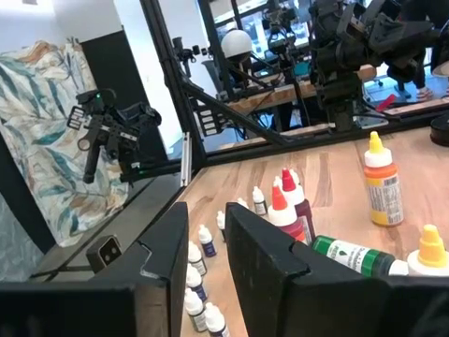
If a tool sits on the right side of the orange bottle near (381, 169) in the camera's view and pushes it sideways, will the orange bottle near (381, 169) move away from the gripper?
No.
A scanner reads this picture one horizontal line at a time, beginning with the bottom line. Which of the orange bottle near (381, 169) or the green bottle near (372, 262) does it reach first?
The green bottle.
